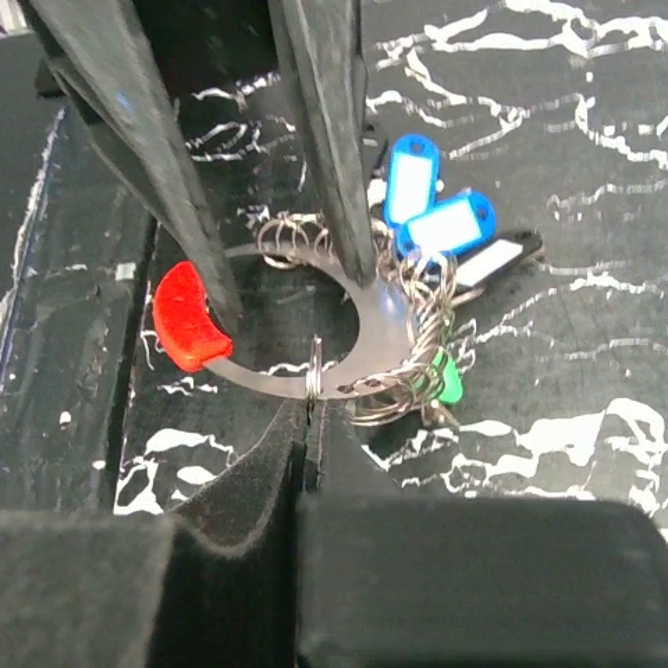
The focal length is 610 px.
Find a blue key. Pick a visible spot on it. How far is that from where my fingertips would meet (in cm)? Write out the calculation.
Where the fingertips would meet: pixel (311, 412), depth ≈ 14.9 cm
Blue key: pixel (414, 170), depth ≈ 24.8 cm
Ahead = object depth - fingertip depth = 24.8 - 14.9 = 9.9 cm
Right of the fingertips ≈ 3.7 cm
Down from the fingertips ≈ -8.7 cm
Total distance = sqrt(ahead^2 + right^2 + down^2) = sqrt(9.9^2 + 3.7^2 + (-8.7)^2) = 13.7 cm
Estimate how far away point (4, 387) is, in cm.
28.3
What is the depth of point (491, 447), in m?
0.23
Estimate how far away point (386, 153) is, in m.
0.28
